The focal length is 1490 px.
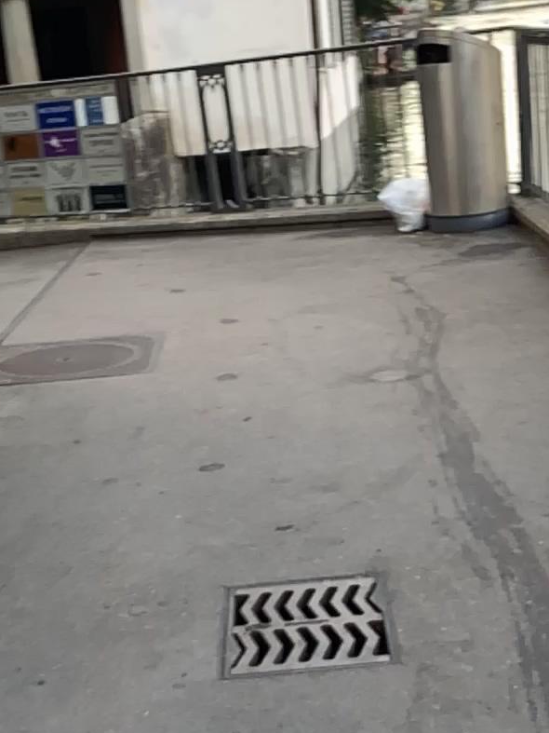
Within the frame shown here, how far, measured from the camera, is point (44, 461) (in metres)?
4.97

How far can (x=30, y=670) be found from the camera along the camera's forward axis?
335 cm

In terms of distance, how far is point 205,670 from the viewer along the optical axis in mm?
3275

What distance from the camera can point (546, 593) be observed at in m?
3.49

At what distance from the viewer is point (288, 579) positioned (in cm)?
376

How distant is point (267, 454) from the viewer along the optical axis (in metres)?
4.84
